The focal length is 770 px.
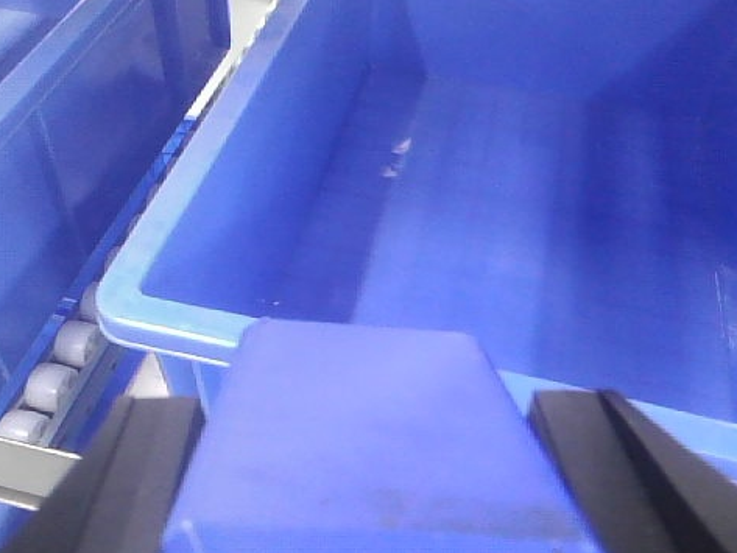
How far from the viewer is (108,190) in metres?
0.556

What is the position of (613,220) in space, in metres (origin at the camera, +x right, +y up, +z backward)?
(0.190, 0.044, -0.597)

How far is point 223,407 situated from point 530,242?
1.675 ft

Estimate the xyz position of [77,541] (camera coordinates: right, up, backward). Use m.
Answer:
(-0.029, -0.026, -0.078)

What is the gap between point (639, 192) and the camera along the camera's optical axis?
0.620 metres

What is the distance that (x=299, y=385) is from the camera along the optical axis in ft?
0.307

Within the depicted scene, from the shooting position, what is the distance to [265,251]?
0.495 m

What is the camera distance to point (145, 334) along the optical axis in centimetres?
31.4

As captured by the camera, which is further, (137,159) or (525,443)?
(137,159)

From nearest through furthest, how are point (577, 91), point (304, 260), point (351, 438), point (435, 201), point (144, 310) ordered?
point (351, 438), point (144, 310), point (304, 260), point (435, 201), point (577, 91)

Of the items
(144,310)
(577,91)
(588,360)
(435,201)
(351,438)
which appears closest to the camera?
(351,438)

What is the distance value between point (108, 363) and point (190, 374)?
225mm

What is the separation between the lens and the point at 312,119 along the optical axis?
55.1cm

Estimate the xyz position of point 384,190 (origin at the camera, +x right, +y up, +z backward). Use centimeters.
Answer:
(1.3, 6.9, -61.1)

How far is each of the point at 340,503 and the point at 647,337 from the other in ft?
1.603

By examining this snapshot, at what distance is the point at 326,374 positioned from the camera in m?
0.097

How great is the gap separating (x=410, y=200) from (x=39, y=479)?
1.059ft

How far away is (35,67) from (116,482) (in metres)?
0.407

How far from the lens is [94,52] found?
491 mm

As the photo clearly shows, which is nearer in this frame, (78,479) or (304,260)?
(78,479)

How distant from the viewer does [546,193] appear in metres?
0.616

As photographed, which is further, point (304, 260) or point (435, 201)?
point (435, 201)

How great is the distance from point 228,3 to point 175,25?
11.0 cm
